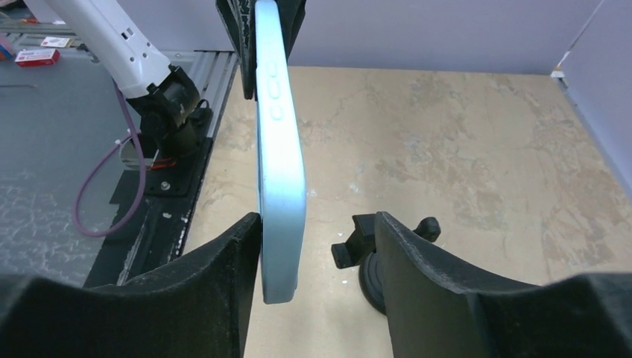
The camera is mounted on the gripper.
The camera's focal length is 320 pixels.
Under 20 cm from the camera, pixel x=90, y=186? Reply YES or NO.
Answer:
NO
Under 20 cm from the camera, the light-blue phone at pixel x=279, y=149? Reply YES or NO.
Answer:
YES
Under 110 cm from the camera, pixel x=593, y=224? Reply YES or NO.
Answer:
YES
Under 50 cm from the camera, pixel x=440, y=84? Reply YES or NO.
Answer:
NO
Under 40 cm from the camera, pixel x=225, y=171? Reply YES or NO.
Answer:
NO
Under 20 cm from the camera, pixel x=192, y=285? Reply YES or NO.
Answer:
YES
